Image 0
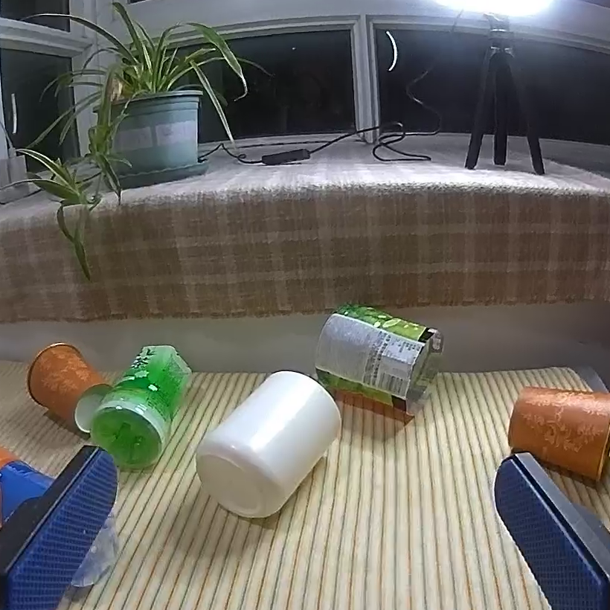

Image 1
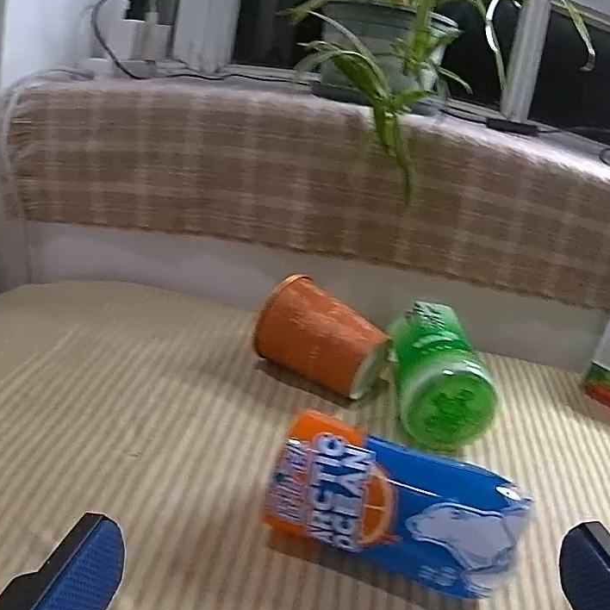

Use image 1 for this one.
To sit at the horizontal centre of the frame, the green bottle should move left.
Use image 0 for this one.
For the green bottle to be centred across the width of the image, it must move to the right.
